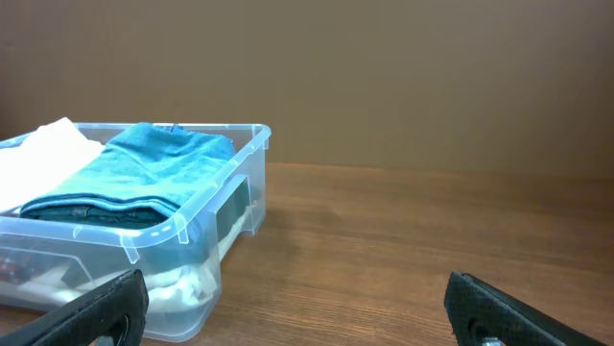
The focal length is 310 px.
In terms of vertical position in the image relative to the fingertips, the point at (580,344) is further down.
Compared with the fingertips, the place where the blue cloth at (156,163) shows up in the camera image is higher.
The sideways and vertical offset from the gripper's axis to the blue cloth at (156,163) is 0.193 m left and 0.087 m down.
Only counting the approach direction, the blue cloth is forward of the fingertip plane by 0.298 m.
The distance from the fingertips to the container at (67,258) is 0.262 m.
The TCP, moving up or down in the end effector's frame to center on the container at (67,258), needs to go 0.103 m down.
